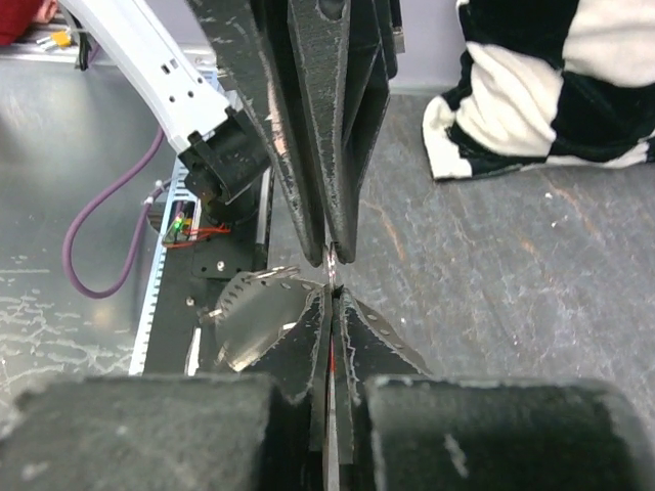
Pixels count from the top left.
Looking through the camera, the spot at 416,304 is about 51.7 cm away.
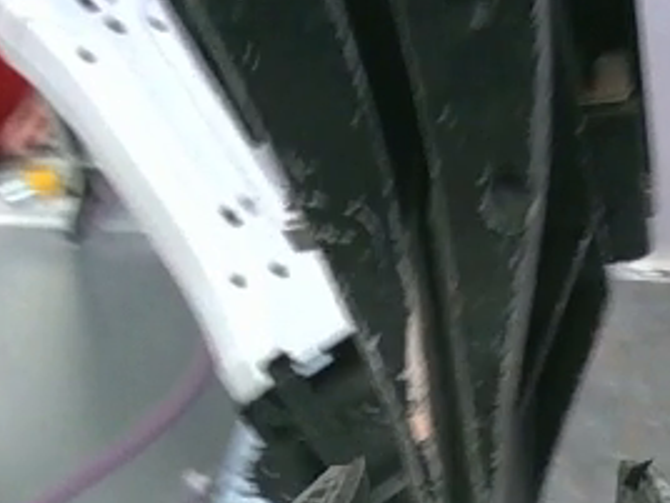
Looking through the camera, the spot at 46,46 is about 46.4 cm away.
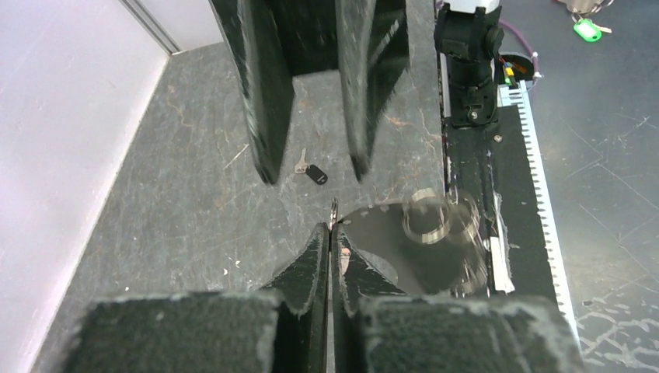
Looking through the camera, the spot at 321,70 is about 17.8 cm away.
